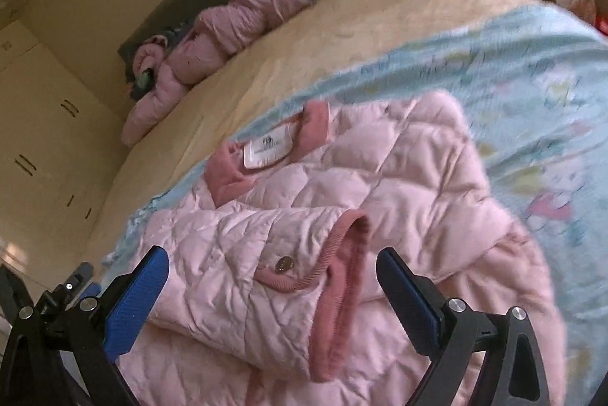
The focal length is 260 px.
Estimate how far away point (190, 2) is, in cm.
150.2
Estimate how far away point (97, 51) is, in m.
1.88
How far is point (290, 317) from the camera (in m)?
0.15
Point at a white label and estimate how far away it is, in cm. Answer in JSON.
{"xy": [264, 151], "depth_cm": 42.2}
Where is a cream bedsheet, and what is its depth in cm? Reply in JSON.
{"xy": [387, 3], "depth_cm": 57.5}
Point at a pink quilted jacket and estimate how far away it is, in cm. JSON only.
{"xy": [256, 349], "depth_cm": 15.8}
